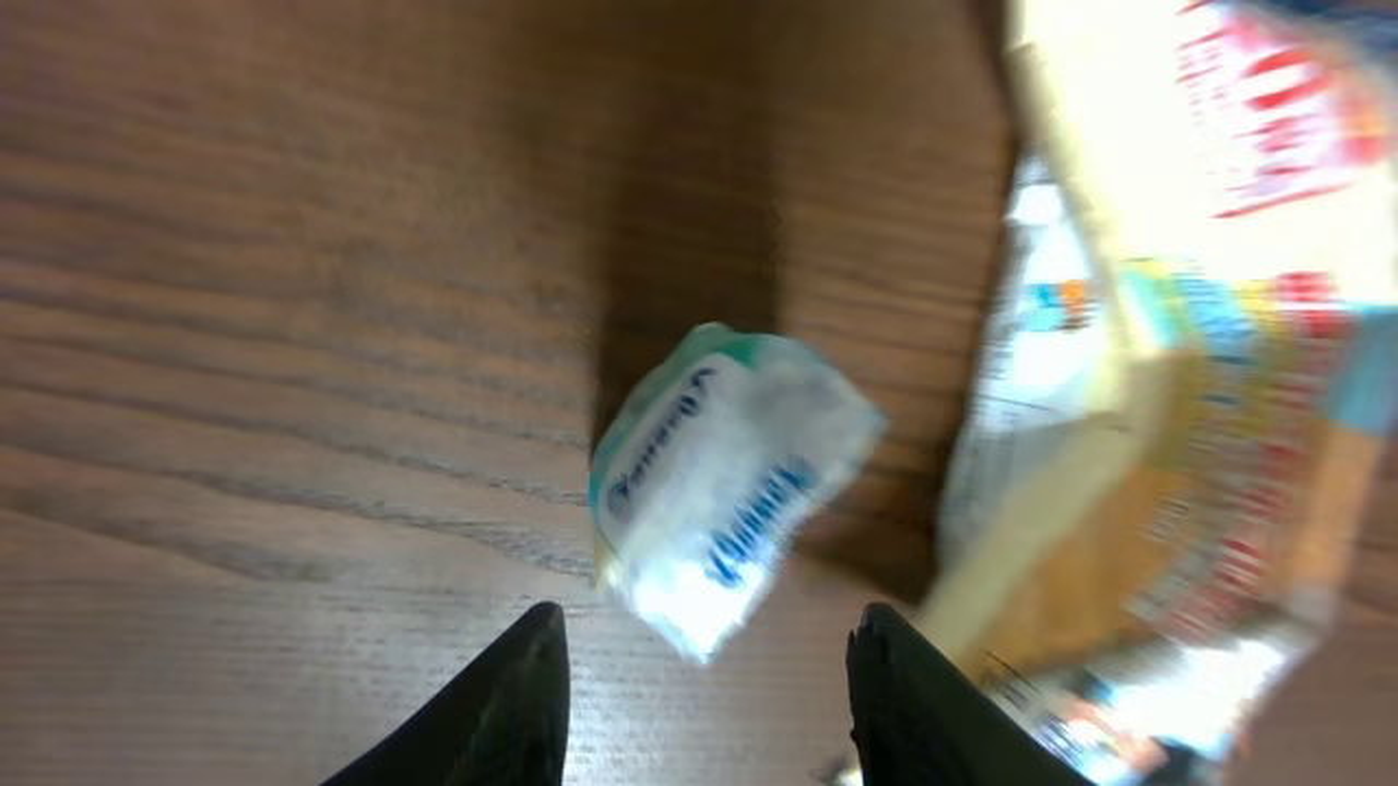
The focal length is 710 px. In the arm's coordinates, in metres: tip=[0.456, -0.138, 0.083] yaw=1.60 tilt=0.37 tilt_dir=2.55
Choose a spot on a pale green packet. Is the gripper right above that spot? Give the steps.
Pale green packet: at (739, 437)
Where the gripper would land: (664, 567)
Gap right in the image: about 0.013 m
Gap up in the image: about 0.023 m
Image right, in the arm's axes = (cos(yaw), sin(yaw)) = (cos(1.60), sin(1.60)) = (-0.029, 1.000)
Image up, in the arm's axes = (-sin(yaw), cos(yaw)) = (-1.000, -0.029)
Move = gap right * image right + gap up * image up = 0.013 * (-0.029, 1.000) + 0.023 * (-1.000, -0.029) = (-0.023, 0.012) m
Target = tip + move = (0.456, -0.138) + (-0.023, 0.012) = (0.433, -0.126) m
Length of the move = sqrt((-0.023)^2 + 0.012^2) = 0.026 m
Lined up (within 0.02 m)? 0.026 >= 0.02, so no
